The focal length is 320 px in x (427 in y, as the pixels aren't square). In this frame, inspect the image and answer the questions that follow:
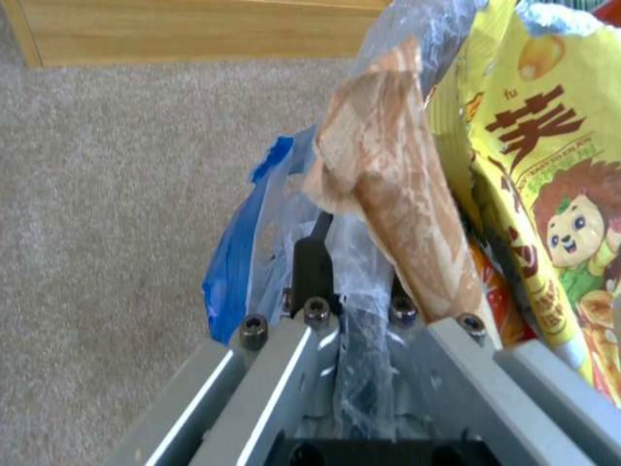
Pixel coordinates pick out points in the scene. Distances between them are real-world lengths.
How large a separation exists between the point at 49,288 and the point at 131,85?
233 mm

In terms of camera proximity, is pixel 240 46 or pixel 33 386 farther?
pixel 240 46

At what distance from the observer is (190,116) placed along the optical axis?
0.468 meters

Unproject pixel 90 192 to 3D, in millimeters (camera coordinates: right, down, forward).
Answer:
(-269, -39, 385)

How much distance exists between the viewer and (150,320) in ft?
1.199

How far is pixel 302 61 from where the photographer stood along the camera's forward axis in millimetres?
591

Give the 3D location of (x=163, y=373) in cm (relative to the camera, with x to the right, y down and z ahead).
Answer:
(-16.4, 11.7, 35.3)

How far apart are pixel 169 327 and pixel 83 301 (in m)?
0.094

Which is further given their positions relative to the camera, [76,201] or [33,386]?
[76,201]

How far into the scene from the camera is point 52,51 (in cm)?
40.4

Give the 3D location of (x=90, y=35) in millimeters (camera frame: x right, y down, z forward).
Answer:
(-287, -196, 409)

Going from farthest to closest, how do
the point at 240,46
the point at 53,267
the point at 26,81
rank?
the point at 240,46, the point at 26,81, the point at 53,267

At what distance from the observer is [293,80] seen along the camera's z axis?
56.5cm

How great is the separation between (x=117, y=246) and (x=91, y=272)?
3.4 centimetres

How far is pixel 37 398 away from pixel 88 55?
0.329 metres

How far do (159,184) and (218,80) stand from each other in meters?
0.170

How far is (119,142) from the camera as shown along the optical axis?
41.7 cm

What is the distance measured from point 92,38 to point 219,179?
212 mm

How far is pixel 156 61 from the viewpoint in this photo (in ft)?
1.562

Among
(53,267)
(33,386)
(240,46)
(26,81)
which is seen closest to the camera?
(33,386)

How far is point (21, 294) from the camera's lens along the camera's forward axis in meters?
0.330

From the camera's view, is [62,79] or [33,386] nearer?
[33,386]

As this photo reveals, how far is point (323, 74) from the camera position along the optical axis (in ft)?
1.961
